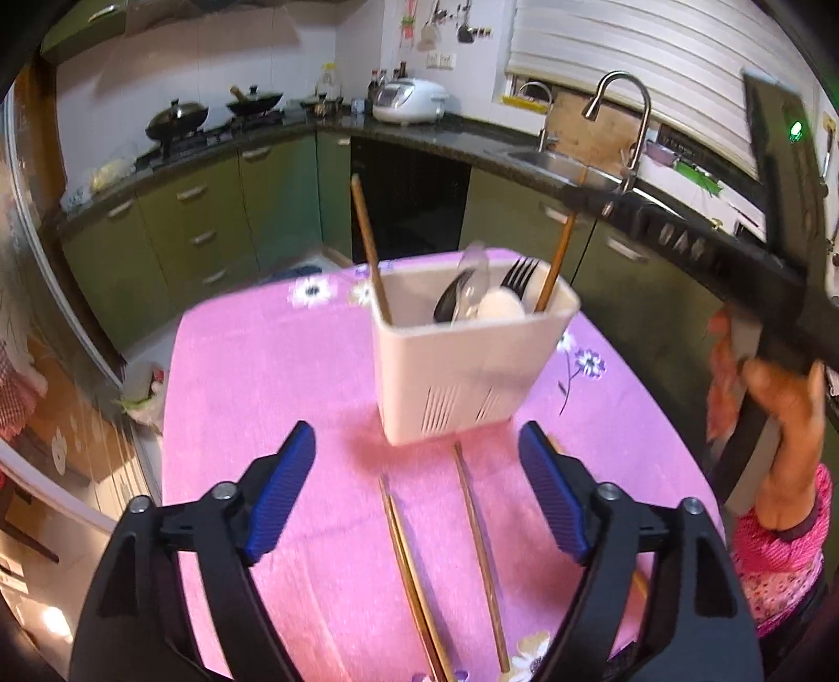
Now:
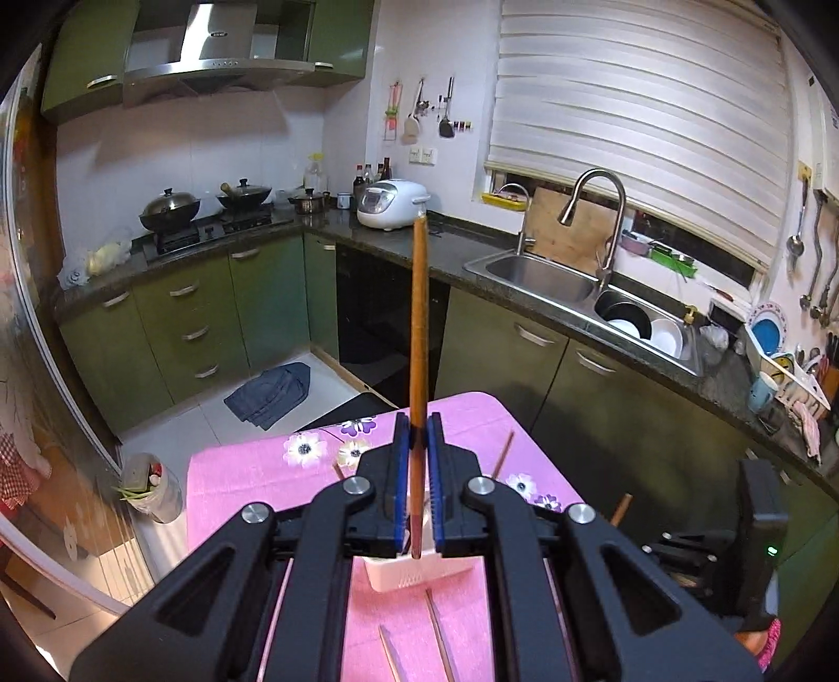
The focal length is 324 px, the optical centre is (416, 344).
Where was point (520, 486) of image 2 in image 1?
[559, 338]
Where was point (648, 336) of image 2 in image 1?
hidden
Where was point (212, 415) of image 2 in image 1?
hidden
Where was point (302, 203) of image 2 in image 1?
[314, 107]
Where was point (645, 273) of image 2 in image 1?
[671, 184]
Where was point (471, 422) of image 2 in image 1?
hidden
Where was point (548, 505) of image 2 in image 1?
[590, 361]
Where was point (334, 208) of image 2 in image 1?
[348, 114]
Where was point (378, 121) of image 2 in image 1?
[393, 34]
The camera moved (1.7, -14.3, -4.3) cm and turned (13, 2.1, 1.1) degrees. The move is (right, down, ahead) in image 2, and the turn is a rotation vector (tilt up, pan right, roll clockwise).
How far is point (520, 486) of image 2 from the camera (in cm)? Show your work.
Match in image 1: (559, 338)
Lens distortion: too large to triangulate
Estimated depth ≈ 45.8 cm
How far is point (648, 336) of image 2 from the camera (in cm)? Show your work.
Match in image 1: hidden, so can't triangulate
Estimated depth ≈ 88.2 cm
